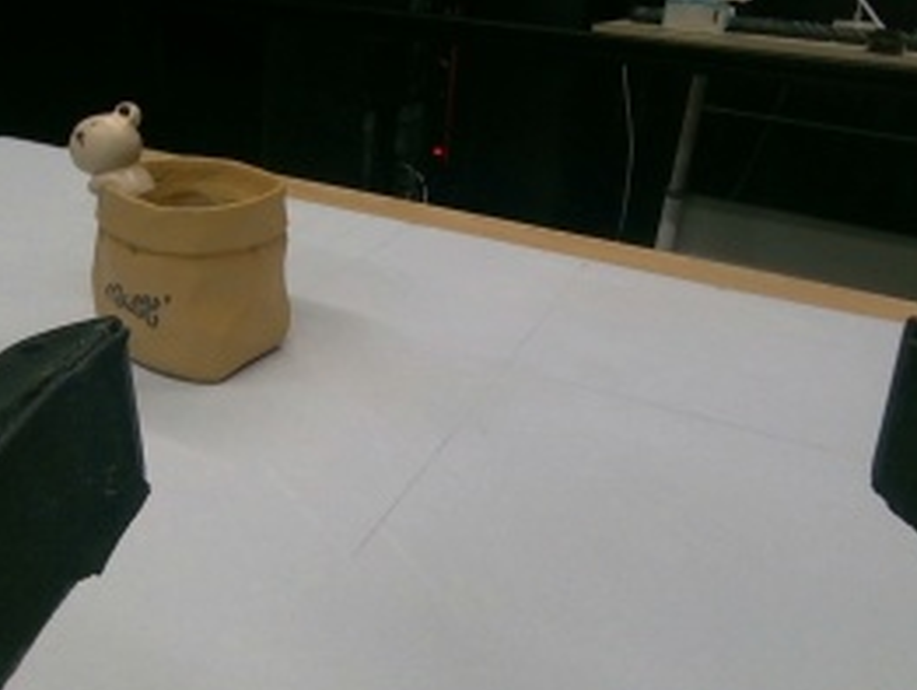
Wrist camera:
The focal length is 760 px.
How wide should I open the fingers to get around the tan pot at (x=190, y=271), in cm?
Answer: about 8 cm
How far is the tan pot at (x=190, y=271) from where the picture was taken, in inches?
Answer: about 12 in
